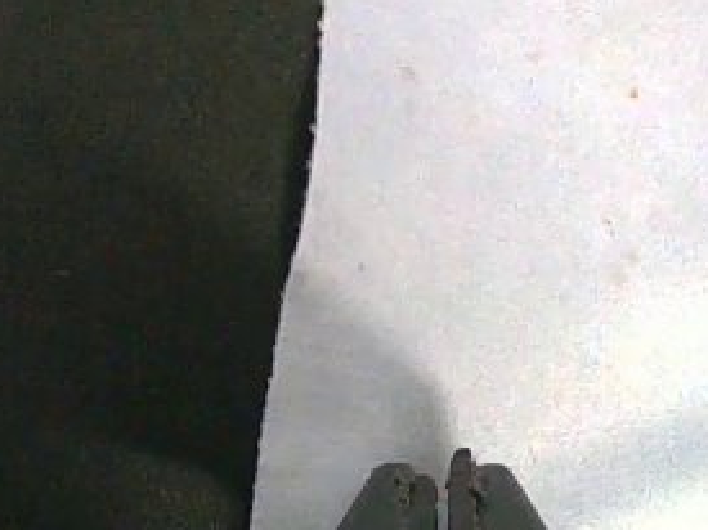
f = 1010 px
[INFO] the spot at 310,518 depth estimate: 10.0 centimetres
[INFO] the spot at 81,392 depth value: 9.1 centimetres
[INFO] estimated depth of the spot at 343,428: 9.9 centimetres
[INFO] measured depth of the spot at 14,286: 8.8 centimetres
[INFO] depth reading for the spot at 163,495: 9.4 centimetres
